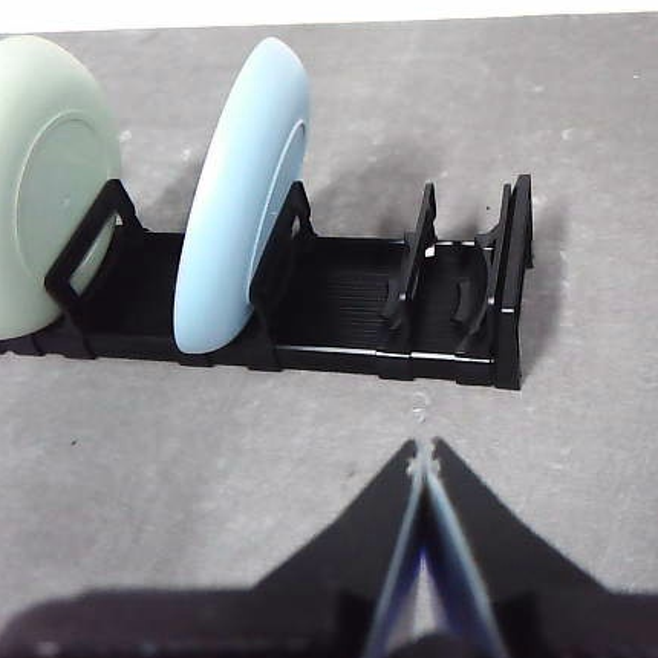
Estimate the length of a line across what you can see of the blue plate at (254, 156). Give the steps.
True span ~ 18.2 cm
Edge pixels: (190, 352), (290, 50)
Apparent span = sqrt((290 - 190)**2 + (352 - 50)**2) = 318 px
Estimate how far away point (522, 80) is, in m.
0.65
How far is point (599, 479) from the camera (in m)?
0.40
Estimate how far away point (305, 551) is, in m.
0.09
